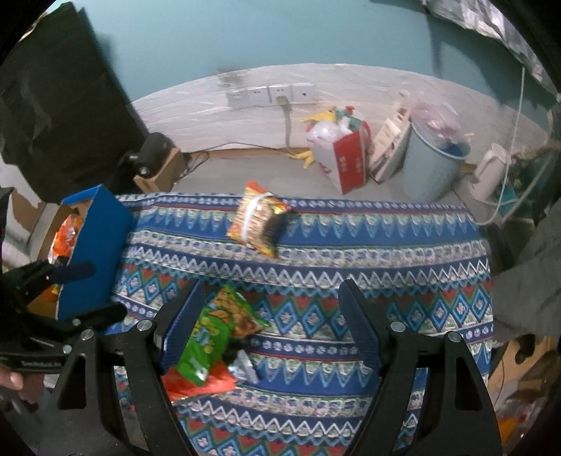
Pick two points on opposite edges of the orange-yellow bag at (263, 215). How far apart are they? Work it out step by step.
Actual size ≈ 7.9 cm
Edge pixels: (250, 248), (272, 194)
Size in pixels = √((272 − 250)² + (248 − 194)²) = 58 px
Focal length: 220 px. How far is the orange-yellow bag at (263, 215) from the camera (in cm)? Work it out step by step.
Depth = focal length × actual size / size in pixels = 220 × 7.9 / 58 = 30.0 cm
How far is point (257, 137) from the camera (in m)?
0.89
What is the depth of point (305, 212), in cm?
31.6
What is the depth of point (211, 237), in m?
0.34
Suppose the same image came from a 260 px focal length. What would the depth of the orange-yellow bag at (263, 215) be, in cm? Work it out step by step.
Depth = focal length × actual size / size in pixels = 260 × 7.9 / 58 = 35.4 cm
